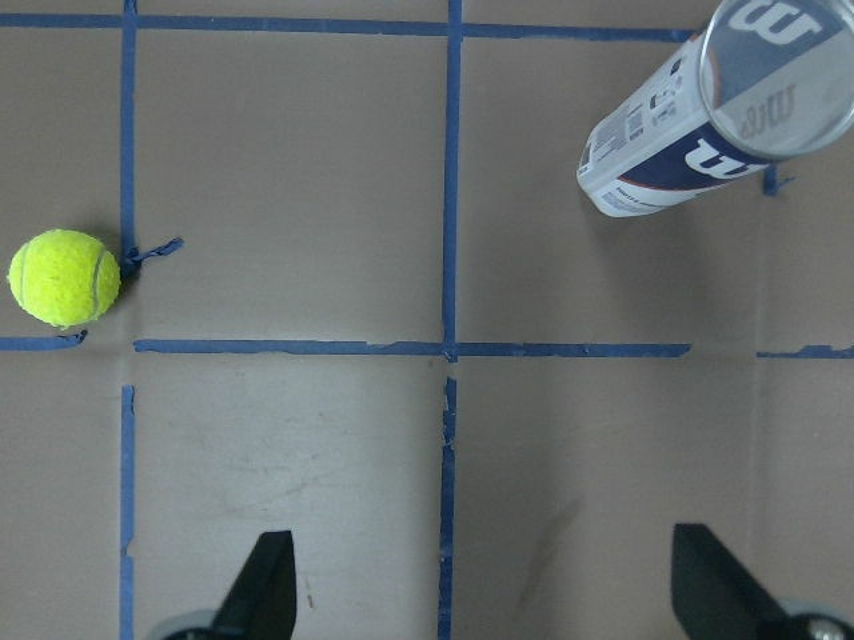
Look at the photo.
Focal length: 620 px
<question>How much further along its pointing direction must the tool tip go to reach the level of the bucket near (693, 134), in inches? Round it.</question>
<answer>6</answer>
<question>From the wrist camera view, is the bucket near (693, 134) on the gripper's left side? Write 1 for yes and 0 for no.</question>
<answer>0</answer>
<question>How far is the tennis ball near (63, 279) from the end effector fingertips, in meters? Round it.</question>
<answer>0.36</answer>
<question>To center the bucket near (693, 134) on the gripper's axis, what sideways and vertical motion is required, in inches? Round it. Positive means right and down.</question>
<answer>(4, -5)</answer>
